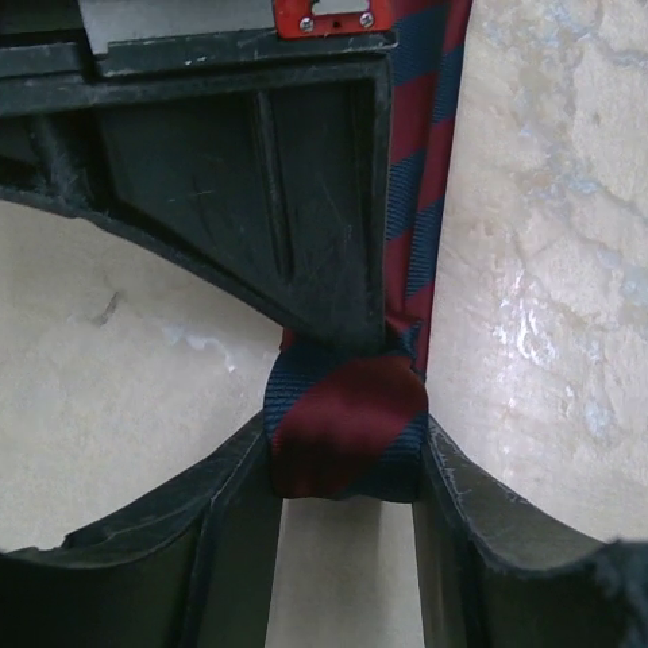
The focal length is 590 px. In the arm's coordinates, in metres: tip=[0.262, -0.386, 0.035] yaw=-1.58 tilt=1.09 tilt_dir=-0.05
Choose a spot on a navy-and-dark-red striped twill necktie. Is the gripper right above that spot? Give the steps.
Navy-and-dark-red striped twill necktie: pixel (343, 404)
Spot straight below the gripper: (348, 422)
Gap right in the image: about -0.002 m
Gap up in the image: about 0.003 m
Image right, in the arm's axes = (cos(yaw), sin(yaw)) = (cos(-1.58), sin(-1.58)) = (-0.009, -1.000)
Image up, in the arm's axes = (-sin(yaw), cos(yaw)) = (1.000, -0.009)
Move = gap right * image right + gap up * image up = -0.002 * (-0.009, -1.000) + 0.003 * (1.000, -0.009) = (0.003, 0.002) m
Goal = tip + move = (0.262, -0.386) + (0.003, 0.002) = (0.265, -0.384) m
Length of the move = sqrt(0.003^2 + 0.002^2) = 0.004 m
Lined up (within 0.02 m)? 0.004 < 0.02, so yes
